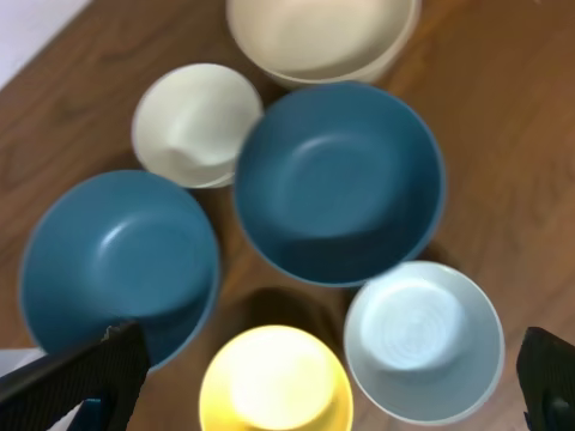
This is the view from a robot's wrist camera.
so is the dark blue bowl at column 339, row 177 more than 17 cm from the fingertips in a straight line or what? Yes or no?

Yes.

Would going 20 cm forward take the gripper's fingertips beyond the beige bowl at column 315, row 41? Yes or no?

No.

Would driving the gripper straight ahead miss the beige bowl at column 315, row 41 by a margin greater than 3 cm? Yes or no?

Yes.

